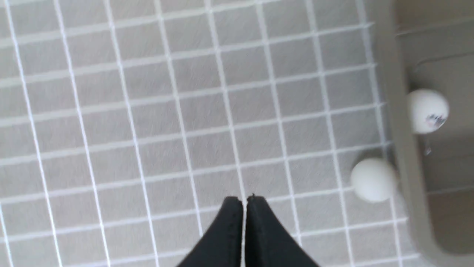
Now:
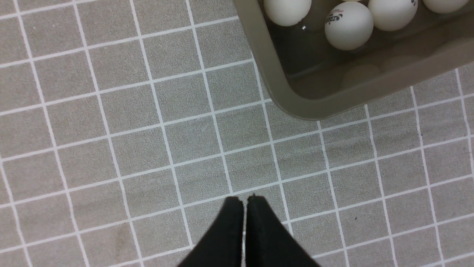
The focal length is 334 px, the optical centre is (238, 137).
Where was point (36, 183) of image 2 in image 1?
out of view
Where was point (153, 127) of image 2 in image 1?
hidden
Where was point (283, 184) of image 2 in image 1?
out of view
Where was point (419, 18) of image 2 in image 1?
out of view
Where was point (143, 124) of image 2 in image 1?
hidden
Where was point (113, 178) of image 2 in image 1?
out of view
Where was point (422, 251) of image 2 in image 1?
out of view
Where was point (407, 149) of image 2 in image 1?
out of view
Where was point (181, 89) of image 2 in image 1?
hidden
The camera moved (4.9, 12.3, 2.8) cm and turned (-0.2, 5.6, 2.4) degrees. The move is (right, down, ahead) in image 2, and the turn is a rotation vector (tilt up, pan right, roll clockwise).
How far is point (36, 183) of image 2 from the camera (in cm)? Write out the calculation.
In image 1: out of view, so can't triangulate
Estimated depth ≈ 29.4 cm
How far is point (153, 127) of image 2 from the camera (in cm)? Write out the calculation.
In image 1: hidden, so can't triangulate
Estimated depth ≈ 30.0 cm
